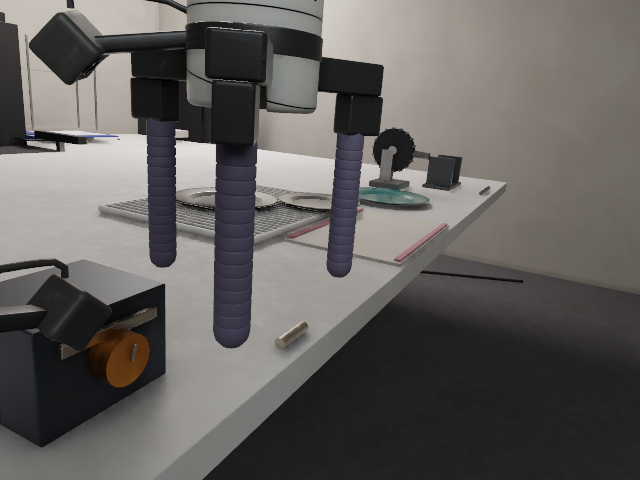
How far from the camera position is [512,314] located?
275.3 centimetres

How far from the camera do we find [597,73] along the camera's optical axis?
312.9 cm

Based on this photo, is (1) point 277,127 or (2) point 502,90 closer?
(2) point 502,90

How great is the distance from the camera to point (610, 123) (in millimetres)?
3152

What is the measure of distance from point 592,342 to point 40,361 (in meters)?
2.669

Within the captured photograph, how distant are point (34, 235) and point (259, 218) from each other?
0.496 m

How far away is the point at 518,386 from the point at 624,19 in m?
2.461

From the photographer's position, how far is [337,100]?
292 mm

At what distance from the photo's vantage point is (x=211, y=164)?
2315mm

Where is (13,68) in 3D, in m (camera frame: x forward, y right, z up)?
(2.532, -1.602, 0.896)

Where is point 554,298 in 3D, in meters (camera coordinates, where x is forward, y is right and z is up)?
(3.065, 1.483, -0.370)

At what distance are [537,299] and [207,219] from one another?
2490mm

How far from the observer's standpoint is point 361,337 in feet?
7.618

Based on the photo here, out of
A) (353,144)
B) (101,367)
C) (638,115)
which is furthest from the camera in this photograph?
(638,115)

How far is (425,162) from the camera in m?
3.748

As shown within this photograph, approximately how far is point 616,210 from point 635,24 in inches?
45.64

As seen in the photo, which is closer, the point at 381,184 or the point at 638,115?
the point at 381,184

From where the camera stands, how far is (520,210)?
3.506 m

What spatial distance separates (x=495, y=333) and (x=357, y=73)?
245.0 centimetres

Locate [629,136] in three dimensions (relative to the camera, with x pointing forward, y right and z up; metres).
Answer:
(3.119, 1.992, 0.666)

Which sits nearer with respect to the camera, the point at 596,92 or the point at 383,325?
the point at 383,325

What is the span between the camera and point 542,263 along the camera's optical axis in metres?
3.511

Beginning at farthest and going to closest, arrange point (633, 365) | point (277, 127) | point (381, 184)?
1. point (277, 127)
2. point (633, 365)
3. point (381, 184)
